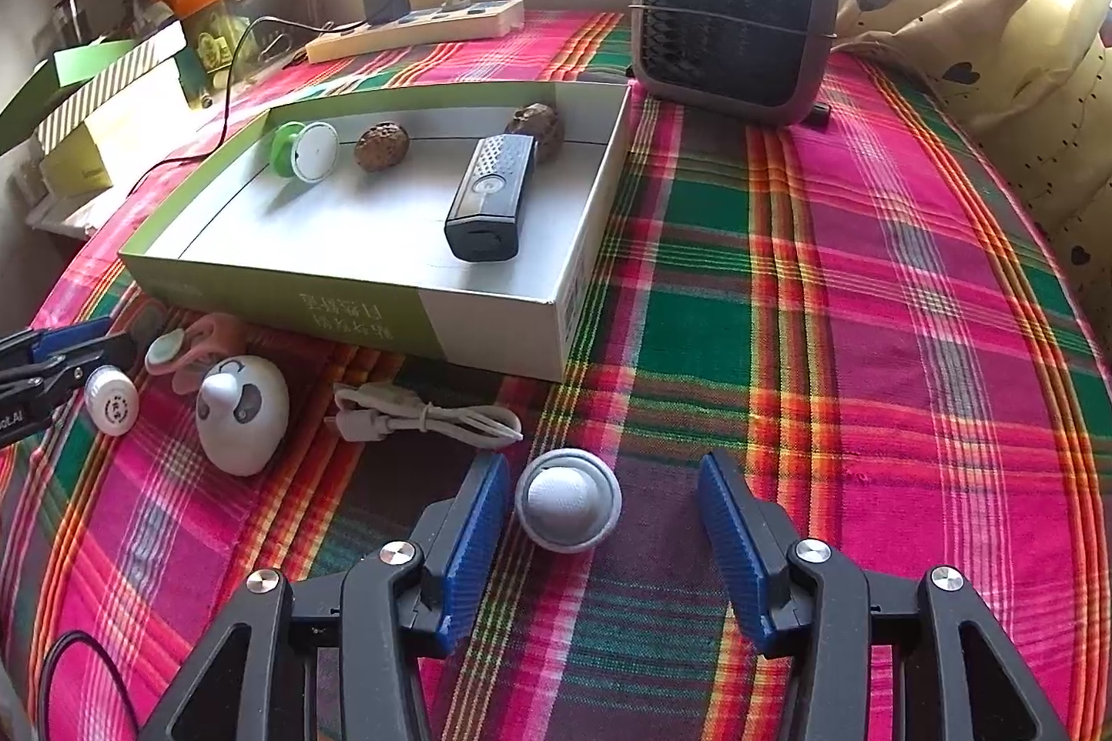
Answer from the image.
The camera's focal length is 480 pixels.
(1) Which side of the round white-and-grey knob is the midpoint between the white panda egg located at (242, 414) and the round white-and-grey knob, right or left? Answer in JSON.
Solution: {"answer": "left"}
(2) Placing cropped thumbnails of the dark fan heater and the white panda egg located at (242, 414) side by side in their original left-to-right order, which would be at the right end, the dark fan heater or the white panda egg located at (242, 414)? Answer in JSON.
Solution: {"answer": "the dark fan heater"}
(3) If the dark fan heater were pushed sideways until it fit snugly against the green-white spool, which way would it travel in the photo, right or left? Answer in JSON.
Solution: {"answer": "left"}
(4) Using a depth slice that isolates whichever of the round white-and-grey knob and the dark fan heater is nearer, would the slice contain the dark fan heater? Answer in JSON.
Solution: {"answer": "no"}
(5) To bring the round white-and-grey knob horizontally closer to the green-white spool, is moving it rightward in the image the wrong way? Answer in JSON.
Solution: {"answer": "yes"}
